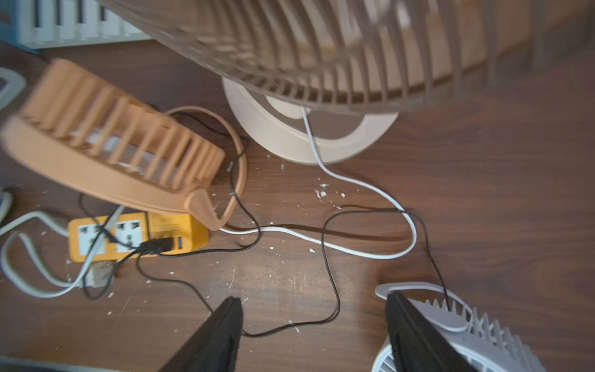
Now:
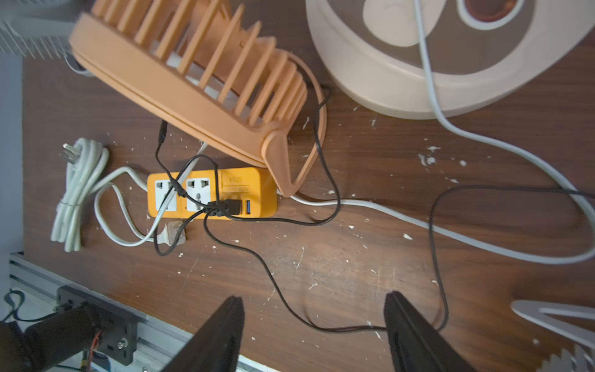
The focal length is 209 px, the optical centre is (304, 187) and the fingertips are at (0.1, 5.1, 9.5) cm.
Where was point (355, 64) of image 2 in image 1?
[262, 126]
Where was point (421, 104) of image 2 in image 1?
[309, 157]
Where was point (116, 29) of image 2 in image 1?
[53, 135]
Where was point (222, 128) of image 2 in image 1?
[148, 196]
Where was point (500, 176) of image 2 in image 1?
[365, 203]
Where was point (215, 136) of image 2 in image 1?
[143, 204]
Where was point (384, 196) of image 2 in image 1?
[294, 222]
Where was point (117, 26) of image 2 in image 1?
[54, 132]
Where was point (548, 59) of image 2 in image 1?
[380, 130]
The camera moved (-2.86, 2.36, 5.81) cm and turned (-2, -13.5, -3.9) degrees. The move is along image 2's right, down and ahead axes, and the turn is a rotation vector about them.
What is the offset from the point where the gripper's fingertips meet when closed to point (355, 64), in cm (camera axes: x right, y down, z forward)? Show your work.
Same point in image 1: (262, 126)
Lens distortion: small
Without the rotation = (262, 126) rotated by (2, 13.5, 3.9) degrees = (316, 118)
Parallax in y = 118 − 64 = 54 px
Pixels from centre = 118 − 187 = -69 px
Depth = (focal length × move down − pixels from centre × move ahead) / parallax = (209 × 2.36 − (-69) × 5.81) / 54 = (493.24 − (-400.89)) / 54 = 894.13 / 54 = 16.6 cm
Right of the camera ≈ 4.1 cm
Down from the camera ≈ -9.1 cm
From the fingertips = (right, down, depth) − fingertips = (4.1, -9.1, 16.6) − (0.1, 5.1, 9.5) = (4.0, -14.2, 7.1) cm
Between the fingers? no
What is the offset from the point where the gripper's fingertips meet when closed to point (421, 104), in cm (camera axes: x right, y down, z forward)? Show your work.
Same point in image 1: (309, 157)
Lens distortion: small
Without the rotation = (309, 157) rotated by (2, 13.5, 3.9) degrees = (362, 150)
Parallax in x = 362 − 421 = -59 px
Pixels from centre = 362 − 304 = 58 px
Depth = (focal length × move right − pixels from centre × move ahead) / parallax = (209 × (-2.86) − 58 × 5.81) / (-59) = (-597.74 − 336.98) / (-59) = -934.72 / (-59) = 15.8 cm
Right of the camera ≈ 8.9 cm
Down from the camera ≈ -5.9 cm
From the fingertips = (right, down, depth) − fingertips = (8.9, -5.9, 15.8) − (0.1, 5.1, 9.5) = (8.8, -11.0, 6.3) cm
Between the fingers? no
